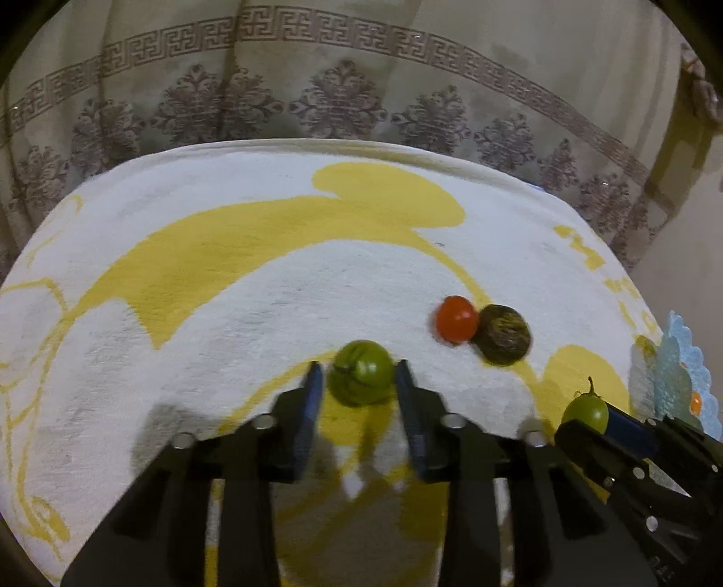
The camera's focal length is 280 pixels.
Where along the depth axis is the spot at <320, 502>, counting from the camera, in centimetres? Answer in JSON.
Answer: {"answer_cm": 9.3}
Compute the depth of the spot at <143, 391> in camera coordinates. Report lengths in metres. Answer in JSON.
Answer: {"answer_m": 0.098}
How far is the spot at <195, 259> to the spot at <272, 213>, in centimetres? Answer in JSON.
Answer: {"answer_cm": 6.9}
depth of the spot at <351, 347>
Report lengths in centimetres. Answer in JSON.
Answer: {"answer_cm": 12.1}
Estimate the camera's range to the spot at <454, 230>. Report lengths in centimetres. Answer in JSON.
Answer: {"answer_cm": 23.5}
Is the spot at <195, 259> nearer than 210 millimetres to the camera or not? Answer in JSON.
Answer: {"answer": true}
